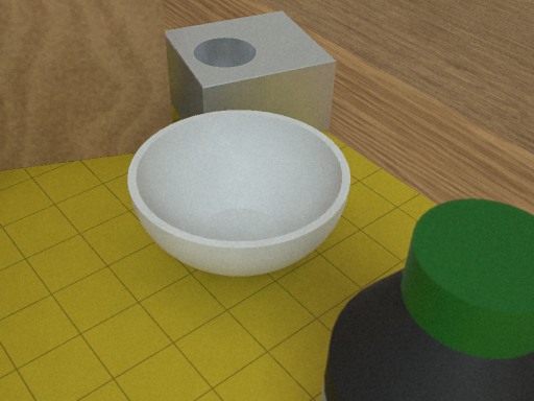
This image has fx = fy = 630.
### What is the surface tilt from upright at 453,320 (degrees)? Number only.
0

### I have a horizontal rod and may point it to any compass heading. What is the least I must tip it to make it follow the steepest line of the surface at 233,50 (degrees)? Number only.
90

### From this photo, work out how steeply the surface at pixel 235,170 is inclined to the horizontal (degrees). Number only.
49

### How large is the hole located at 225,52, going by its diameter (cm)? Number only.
3

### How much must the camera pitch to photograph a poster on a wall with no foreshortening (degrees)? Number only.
41

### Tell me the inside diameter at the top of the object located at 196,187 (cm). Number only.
8

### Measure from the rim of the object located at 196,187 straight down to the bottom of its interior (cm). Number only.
4

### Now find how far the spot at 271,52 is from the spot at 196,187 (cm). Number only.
9

